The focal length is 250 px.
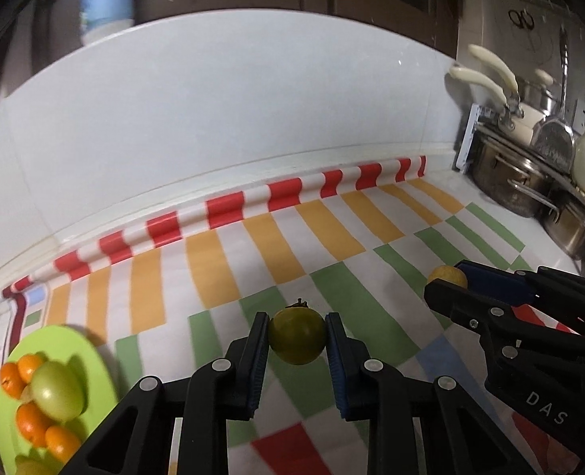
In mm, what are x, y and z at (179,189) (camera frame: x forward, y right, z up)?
(256, -129, 56)

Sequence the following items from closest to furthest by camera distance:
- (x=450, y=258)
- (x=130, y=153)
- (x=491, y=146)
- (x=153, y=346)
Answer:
1. (x=153, y=346)
2. (x=130, y=153)
3. (x=450, y=258)
4. (x=491, y=146)

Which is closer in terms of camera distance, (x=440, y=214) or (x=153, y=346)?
(x=153, y=346)

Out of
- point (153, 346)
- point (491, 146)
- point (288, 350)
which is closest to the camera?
point (288, 350)

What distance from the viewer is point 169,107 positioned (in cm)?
19.9

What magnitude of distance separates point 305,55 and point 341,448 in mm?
360

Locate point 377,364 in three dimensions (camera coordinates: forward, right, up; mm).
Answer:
(72, 29, -43)

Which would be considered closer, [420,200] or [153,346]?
[153,346]

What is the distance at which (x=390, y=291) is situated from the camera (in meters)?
0.212

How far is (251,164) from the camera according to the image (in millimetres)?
282

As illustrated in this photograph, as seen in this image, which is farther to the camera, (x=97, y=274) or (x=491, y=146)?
(x=491, y=146)

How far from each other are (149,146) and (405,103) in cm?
36.2

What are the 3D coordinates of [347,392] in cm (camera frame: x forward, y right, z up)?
(6.4, 1.7, -4.8)

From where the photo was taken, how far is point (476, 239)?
0.885 feet

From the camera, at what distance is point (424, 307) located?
0.196m

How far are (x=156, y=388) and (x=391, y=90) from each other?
0.403 m

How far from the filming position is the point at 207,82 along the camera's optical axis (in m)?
0.202

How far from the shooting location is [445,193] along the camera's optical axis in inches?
13.62

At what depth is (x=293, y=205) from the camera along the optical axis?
314 millimetres

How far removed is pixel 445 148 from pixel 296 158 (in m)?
0.351

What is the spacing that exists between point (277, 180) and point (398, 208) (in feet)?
0.557

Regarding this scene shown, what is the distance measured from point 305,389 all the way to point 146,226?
0.221 m

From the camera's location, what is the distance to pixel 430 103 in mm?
338
